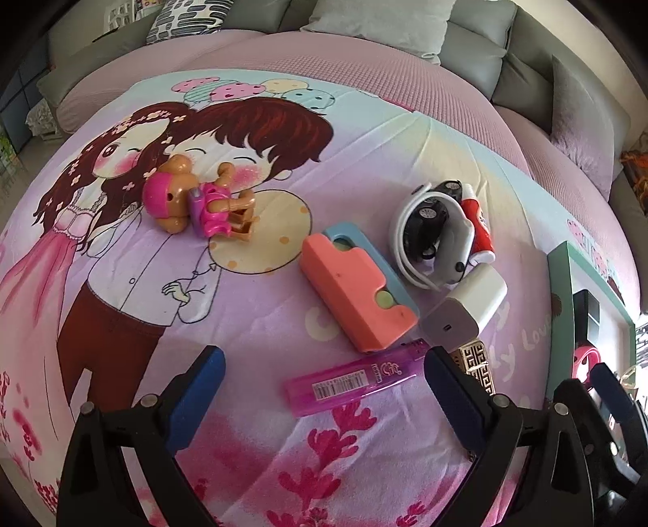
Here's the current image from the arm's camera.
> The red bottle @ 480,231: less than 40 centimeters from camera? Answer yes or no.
Yes.
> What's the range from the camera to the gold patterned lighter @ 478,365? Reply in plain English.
The depth is 12.0 centimeters.
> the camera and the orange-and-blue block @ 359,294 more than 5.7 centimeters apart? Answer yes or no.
Yes.
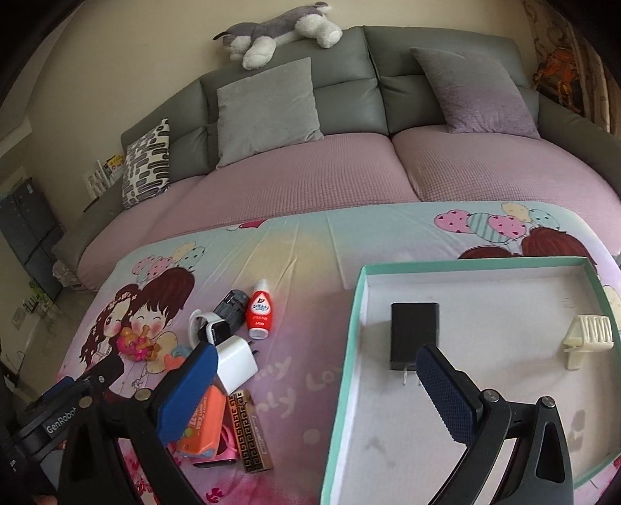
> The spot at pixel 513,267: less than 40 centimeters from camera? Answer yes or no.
Yes.
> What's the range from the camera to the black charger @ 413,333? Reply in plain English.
The depth is 16.9 centimeters.
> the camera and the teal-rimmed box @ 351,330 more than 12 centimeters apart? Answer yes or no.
Yes.
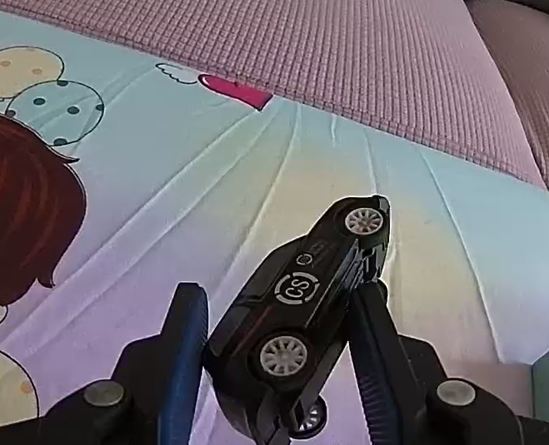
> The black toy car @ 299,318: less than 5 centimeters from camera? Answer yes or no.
No.
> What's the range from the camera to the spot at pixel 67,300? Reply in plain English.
The depth is 20.7 centimeters.
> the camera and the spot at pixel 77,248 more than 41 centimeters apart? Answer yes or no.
No.
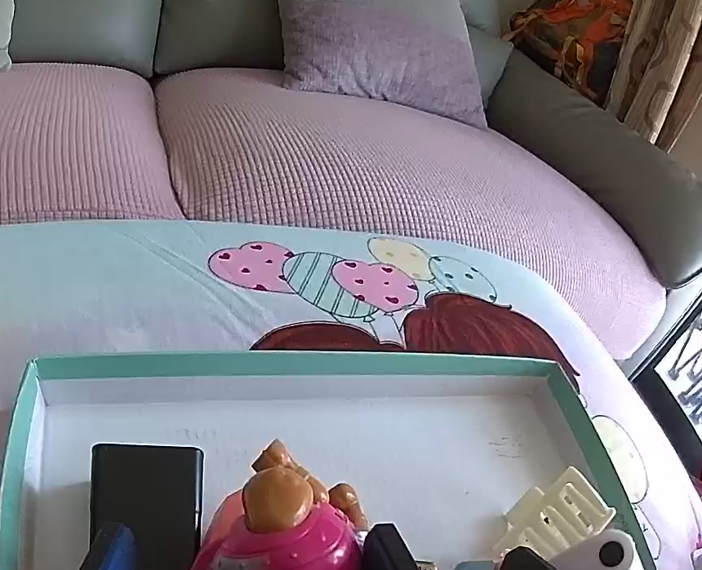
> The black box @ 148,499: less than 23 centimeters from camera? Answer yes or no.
Yes.
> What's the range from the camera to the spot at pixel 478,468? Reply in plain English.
The depth is 24.5 centimeters.
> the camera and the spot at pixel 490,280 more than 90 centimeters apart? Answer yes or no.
No.
